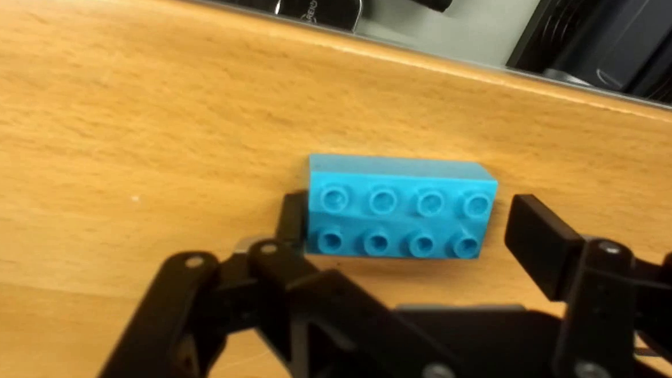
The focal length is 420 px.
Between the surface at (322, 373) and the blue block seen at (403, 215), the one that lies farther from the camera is the blue block seen at (403, 215).
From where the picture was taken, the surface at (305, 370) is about 101 mm away.
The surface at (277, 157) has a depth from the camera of 164 mm.
